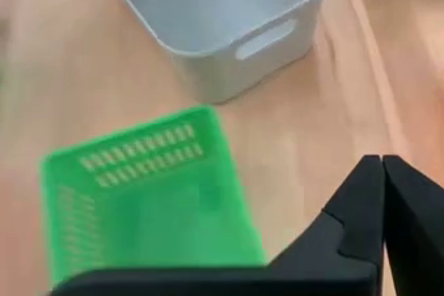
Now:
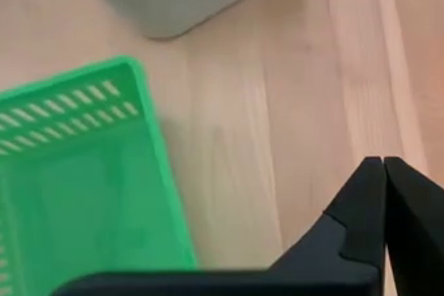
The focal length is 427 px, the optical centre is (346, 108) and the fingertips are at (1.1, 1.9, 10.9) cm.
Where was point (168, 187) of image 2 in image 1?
[231, 210]
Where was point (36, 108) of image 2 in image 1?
[138, 144]
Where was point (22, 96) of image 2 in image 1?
[132, 134]
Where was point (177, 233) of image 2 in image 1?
[241, 247]
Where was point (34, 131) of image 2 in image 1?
[130, 166]
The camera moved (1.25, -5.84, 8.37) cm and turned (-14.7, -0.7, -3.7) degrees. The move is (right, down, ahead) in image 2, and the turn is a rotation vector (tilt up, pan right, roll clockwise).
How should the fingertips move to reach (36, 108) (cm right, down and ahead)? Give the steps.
Match in image 1: (138, 144)
Lens distortion: small
Corrected for the turn = (138, 144) rotated by (14.7, 0.7, 3.7) degrees = (143, 20)
Disparity in x = 143 - 36 = 107 px
Pixels from centre = 143 - 346 = -203 px
Depth = (focal length · move right - pixels from centre · move ahead) / disparity = (427 · 1.25 - (-203) · 8.37) / 107 = (533.75 - (-1699.11)) / 107 = 2232.86 / 107 = 20.9 cm
Right of the camera ≈ -15.4 cm
Down from the camera ≈ 0.0 cm
Offset = (right, down, depth) - fingertips = (-15.4, 0.0, 20.9) - (1.1, 1.9, 10.9) = (-16.5, -1.9, 10.0) cm
Between the fingers? no
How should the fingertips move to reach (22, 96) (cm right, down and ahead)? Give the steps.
Match in image 1: (132, 134)
Lens distortion: small
Corrected for the turn = (132, 134) rotated by (14.7, 0.7, 3.7) degrees = (136, 9)
Disparity in x = 136 - 22 = 114 px
Pixels from centre = 136 - 346 = -210 px
Depth = (focal length · move right - pixels from centre · move ahead) / disparity = (427 · 1.25 - (-210) · 8.37) / 114 = (533.75 - (-1757.7)) / 114 = 2291.45 / 114 = 20.1 cm
Right of the camera ≈ -15.4 cm
Down from the camera ≈ -0.6 cm
Offset = (right, down, depth) - fingertips = (-15.4, -0.6, 20.1) - (1.1, 1.9, 10.9) = (-16.5, -2.5, 9.2) cm
Between the fingers? no
